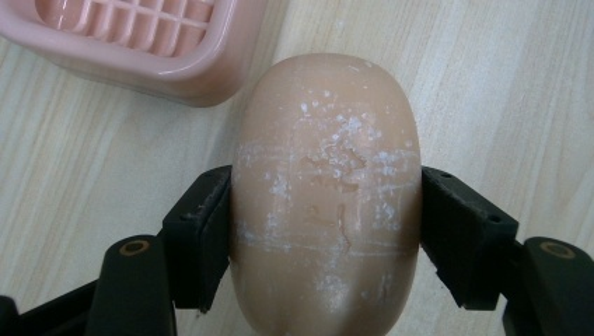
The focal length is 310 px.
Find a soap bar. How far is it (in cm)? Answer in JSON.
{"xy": [327, 177], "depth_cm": 7.5}
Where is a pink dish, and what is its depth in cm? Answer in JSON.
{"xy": [167, 48], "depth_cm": 10.1}
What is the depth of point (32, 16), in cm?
10.2
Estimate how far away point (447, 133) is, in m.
0.130
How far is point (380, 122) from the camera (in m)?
0.079
